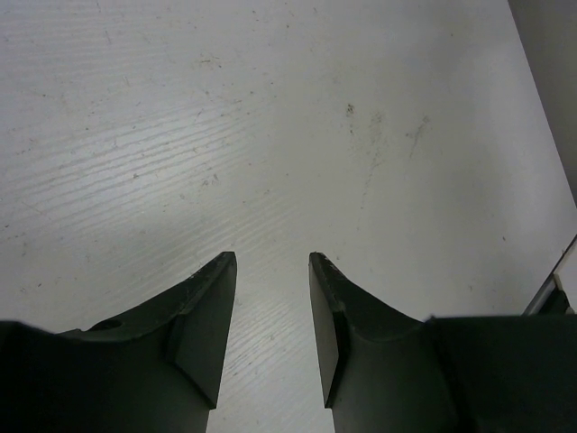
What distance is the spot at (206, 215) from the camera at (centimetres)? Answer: approx. 19.8 centimetres
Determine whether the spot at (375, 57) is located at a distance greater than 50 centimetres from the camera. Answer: no
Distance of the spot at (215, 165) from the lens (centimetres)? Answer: approx. 20.5 centimetres
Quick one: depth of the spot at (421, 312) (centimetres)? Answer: approx. 29.0 centimetres
